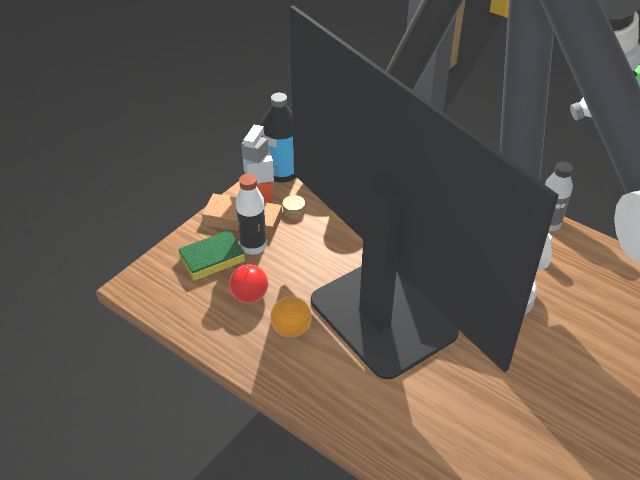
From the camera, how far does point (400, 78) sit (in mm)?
1350

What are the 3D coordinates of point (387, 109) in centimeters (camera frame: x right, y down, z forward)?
(9.0, -17.5, 104.1)

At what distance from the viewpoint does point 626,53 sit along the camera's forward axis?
1283mm

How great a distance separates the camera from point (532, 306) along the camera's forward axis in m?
1.322

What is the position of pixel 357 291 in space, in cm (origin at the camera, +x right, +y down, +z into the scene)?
(6.5, 8.9, 134.4)

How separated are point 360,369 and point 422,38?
0.555m

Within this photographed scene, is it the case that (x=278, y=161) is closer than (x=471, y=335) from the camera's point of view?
No

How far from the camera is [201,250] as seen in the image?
1.392m

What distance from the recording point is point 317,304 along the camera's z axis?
1322mm

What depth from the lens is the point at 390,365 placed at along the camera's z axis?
48.50 inches

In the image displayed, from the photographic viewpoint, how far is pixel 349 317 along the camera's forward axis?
130.2cm

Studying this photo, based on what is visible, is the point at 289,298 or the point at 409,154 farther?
the point at 289,298

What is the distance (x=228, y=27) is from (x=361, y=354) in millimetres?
2511

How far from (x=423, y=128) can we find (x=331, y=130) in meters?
0.233

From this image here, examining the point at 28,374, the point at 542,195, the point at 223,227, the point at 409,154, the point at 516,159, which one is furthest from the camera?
the point at 28,374

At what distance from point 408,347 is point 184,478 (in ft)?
2.917

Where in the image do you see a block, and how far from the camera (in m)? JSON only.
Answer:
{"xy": [253, 136], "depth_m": 1.428}

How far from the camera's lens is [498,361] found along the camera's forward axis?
42.03 inches
